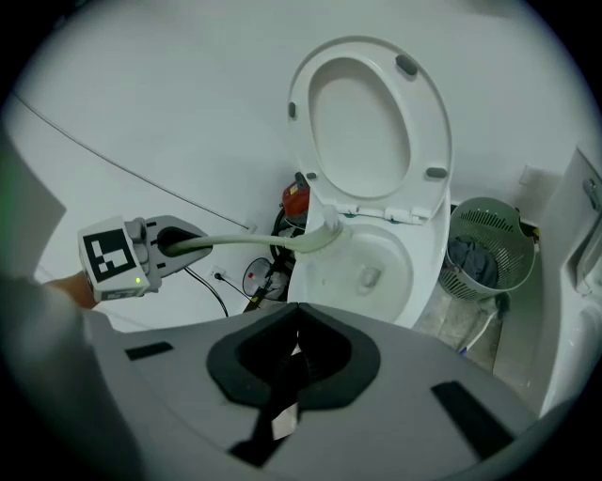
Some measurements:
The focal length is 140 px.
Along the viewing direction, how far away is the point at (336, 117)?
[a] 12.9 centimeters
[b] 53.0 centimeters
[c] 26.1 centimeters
[c] 26.1 centimeters
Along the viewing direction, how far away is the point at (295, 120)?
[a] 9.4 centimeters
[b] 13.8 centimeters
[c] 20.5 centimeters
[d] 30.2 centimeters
[d] 30.2 centimeters
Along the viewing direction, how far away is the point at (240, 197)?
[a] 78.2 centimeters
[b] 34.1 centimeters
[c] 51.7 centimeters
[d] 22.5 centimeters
[a] 78.2 centimeters
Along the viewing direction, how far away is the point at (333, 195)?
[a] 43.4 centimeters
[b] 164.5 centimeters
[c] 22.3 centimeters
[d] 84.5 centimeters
[a] 43.4 centimeters
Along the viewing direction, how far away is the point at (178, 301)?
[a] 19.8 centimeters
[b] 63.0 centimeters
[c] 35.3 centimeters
[b] 63.0 centimeters
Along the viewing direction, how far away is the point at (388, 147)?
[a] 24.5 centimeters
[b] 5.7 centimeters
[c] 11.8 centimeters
[a] 24.5 centimeters
